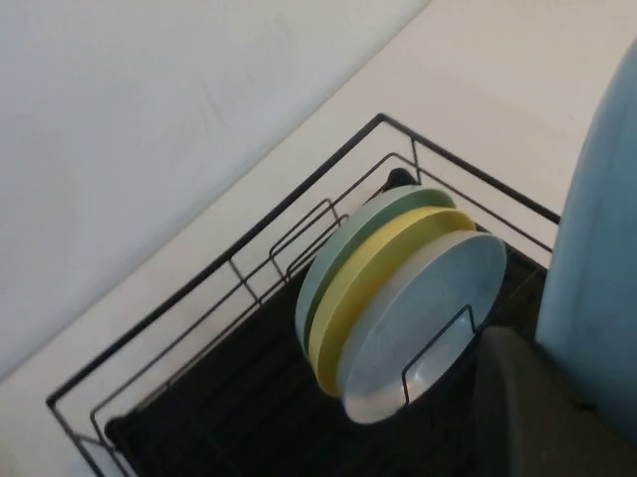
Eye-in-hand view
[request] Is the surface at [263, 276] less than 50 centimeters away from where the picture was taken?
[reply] nope
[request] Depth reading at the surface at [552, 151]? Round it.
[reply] 65 centimeters
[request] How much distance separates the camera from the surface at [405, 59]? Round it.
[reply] 77 centimeters
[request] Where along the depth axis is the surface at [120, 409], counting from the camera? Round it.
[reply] 61 centimeters
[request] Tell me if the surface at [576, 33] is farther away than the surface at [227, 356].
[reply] yep
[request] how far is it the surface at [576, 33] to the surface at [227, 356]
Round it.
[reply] 55 centimeters
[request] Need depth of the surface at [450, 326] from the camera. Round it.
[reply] 50 centimeters
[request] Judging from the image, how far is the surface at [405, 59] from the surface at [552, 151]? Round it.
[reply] 23 centimeters
